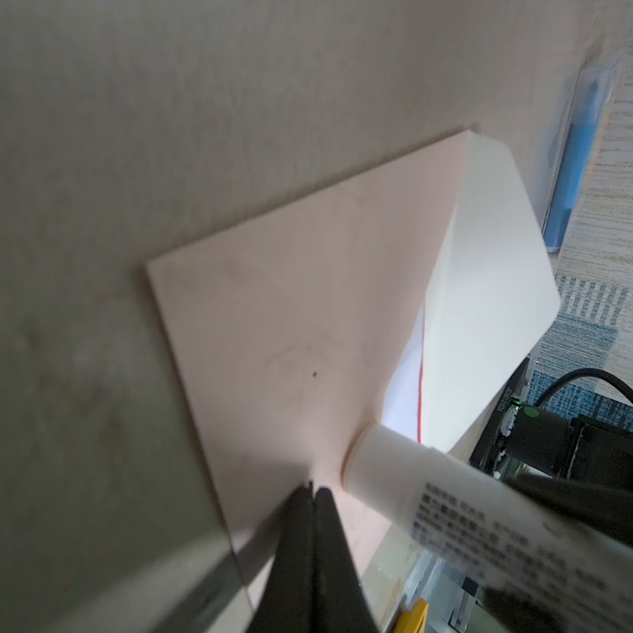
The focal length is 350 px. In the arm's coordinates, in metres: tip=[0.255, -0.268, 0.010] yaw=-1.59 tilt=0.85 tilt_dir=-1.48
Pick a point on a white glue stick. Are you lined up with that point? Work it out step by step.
White glue stick: pixel (457, 494)
Going straight down, the gripper lands at: (304, 506)
Gap right in the image ≈ 0.026 m
Gap up in the image ≈ 0.004 m
Image right, in the arm's axes = (cos(yaw), sin(yaw)) = (cos(-1.59), sin(-1.59)) = (-0.019, -1.000)
Image up, in the arm's axes = (-sin(yaw), cos(yaw)) = (1.000, -0.019)
Move = gap right · image right + gap up · image up = 0.026 · (-0.019, -1.000) + 0.004 · (1.000, -0.019) = (0.004, -0.026) m
Target = tip + move = (0.255, -0.268) + (0.004, -0.026) = (0.259, -0.294) m
Length of the move = √(0.004² + (-0.026)²) = 0.026 m
Lined up (within 0.02 m)? 0.026 ≥ 0.02, so no
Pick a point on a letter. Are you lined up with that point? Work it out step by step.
Letter: pixel (402, 405)
Going straight down, the gripper lands at: (304, 506)
Gap right in the image ≈ 0.056 m
Gap up in the image ≈ -0.001 m
Image right, in the arm's axes = (cos(yaw), sin(yaw)) = (cos(-1.59), sin(-1.59)) = (-0.019, -1.000)
Image up, in the arm's axes = (-sin(yaw), cos(yaw)) = (1.000, -0.019)
Move = gap right · image right + gap up · image up = 0.056 · (-0.019, -1.000) + (-0.001) · (1.000, -0.019) = (-0.002, -0.056) m
Target = tip + move = (0.255, -0.268) + (-0.002, -0.056) = (0.253, -0.324) m
Length of the move = √((-0.002)² + (-0.056)²) = 0.056 m
Lined up (within 0.02 m)? 0.056 ≥ 0.02, so no
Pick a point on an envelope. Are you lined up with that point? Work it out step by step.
Envelope: pixel (292, 306)
Going straight down, the gripper lands at: (304, 506)
Gap right in the image ≈ -0.005 m
Gap up in the image ≈ 0.056 m
Image right, in the arm's axes = (cos(yaw), sin(yaw)) = (cos(-1.59), sin(-1.59)) = (-0.019, -1.000)
Image up, in the arm's axes = (-sin(yaw), cos(yaw)) = (1.000, -0.019)
Move = gap right · image right + gap up · image up = -0.005 · (-0.019, -1.000) + 0.056 · (1.000, -0.019) = (0.056, 0.004) m
Target = tip + move = (0.255, -0.268) + (0.056, 0.004) = (0.311, -0.264) m
Length of the move = √(0.056² + 0.004²) = 0.056 m
Lined up (within 0.02 m)? 0.056 ≥ 0.02, so no
